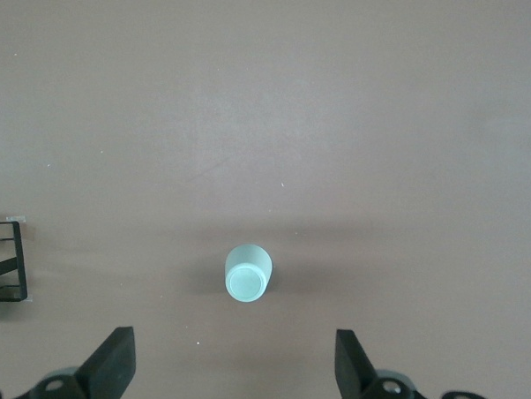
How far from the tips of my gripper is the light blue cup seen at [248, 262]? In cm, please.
about 30.0 centimeters
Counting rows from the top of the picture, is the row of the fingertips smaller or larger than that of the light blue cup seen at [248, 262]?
larger
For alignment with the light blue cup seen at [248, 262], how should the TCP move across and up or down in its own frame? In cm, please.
left by 0.4 centimeters, down by 4.2 centimeters
